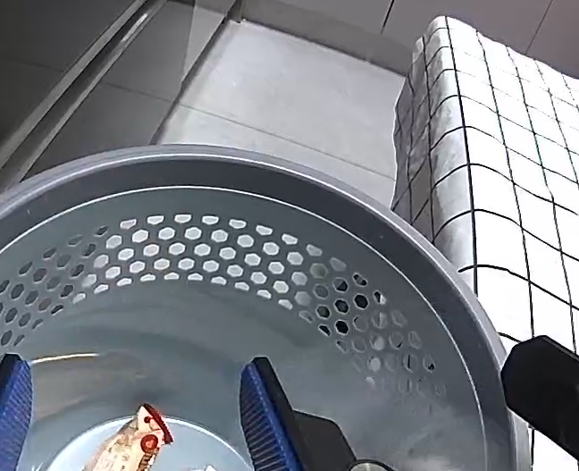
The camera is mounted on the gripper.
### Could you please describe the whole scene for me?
A grey round container with rows of holes below its rim fills much of the view, with a small red-and-cream item inside it. Blue-and-black gripper fingers reach in from the bottom of the picture. Behind the container are a grey tiled surface and a white item with a dark grid pattern.

### From where this photo was taken, how far away is the red-and-cream snack wrapper at pixel 122,467? I need it in mm.
358 millimetres

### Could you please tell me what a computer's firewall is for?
Blocking unwanted network traffic

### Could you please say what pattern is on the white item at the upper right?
A grid of dark lines

### Of the grey perforated basket at pixel 180,162 and point 292,117, which has the smaller depth?
the grey perforated basket at pixel 180,162

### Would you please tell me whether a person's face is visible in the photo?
No, there isn't one.

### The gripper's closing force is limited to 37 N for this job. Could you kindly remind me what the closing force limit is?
The closing force limit is 37 N.

